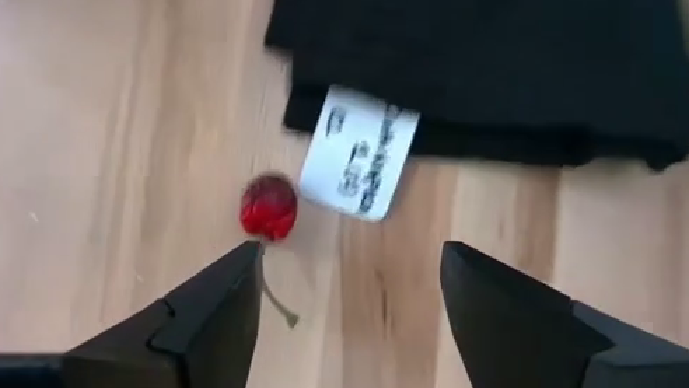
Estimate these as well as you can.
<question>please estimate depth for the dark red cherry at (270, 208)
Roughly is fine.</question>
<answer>The depth is 15 cm.</answer>
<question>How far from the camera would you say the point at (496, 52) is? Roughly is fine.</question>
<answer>18 cm, roughly.</answer>
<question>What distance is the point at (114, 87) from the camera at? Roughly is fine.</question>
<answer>About 16 cm.</answer>
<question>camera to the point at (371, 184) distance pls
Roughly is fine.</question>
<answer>Close to 17 cm.</answer>
